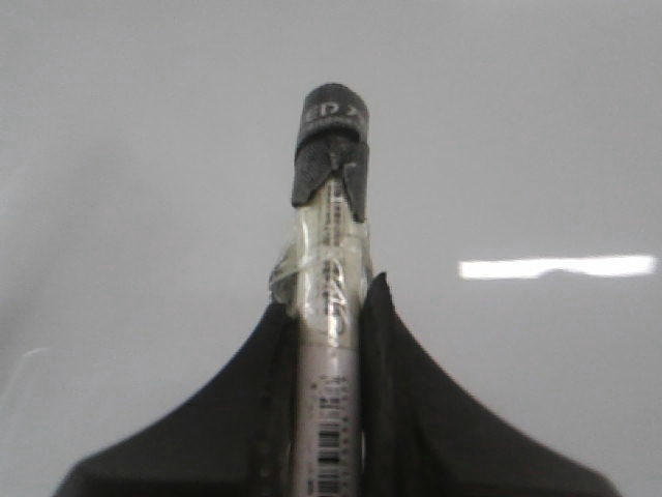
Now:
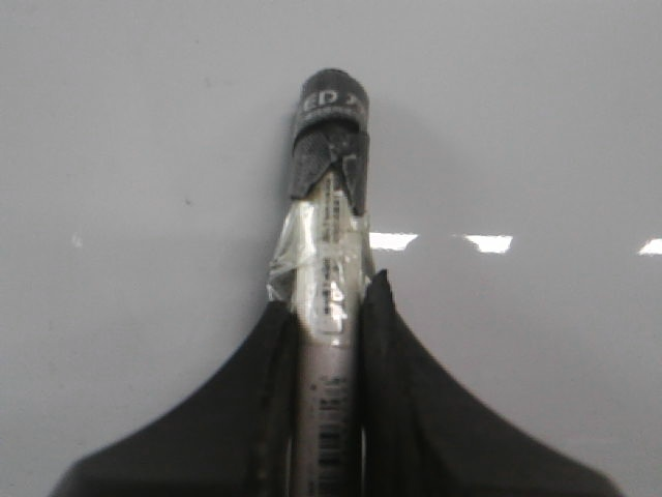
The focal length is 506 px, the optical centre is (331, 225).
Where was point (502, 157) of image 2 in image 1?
[494, 254]
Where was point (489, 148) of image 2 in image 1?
[487, 249]
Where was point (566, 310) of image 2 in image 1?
[536, 333]
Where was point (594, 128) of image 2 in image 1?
[545, 234]
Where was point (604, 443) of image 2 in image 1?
[564, 405]
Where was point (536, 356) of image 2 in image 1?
[521, 358]
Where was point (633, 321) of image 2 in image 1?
[576, 338]
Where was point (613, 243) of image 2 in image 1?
[561, 296]
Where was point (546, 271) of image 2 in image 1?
[523, 313]
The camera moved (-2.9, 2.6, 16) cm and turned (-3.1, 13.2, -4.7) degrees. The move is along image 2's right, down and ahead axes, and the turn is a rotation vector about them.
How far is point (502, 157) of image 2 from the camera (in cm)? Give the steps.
Same point in image 1: (494, 254)
Lens distortion: small
Corrected for the turn = (494, 254) rotated by (3.1, -13.2, 4.7) degrees = (370, 234)
Shift in x = 370 - 502 = -132 px
Pixels from centre = 370 - 331 = 39 px
Depth = (focal length * move right - pixels from centre * move ahead) / shift = (506 * (-2.9) - 39 * 16) / (-132) = (-1467.4 - 624) / (-132) = -2091.4 / (-132) = 15.8 cm
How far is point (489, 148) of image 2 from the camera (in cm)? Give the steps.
Same point in image 1: (487, 249)
Lens distortion: small
Corrected for the turn = (487, 249) rotated by (3.1, -13.2, 4.7) degrees = (365, 229)
Shift in x = 365 - 489 = -124 px
Pixels from centre = 365 - 331 = 34 px
Depth = (focal length * move right - pixels from centre * move ahead) / shift = (506 * (-2.9) - 34 * 16) / (-124) = (-1467.4 - 544) / (-124) = -2011.4 / (-124) = 16.2 cm
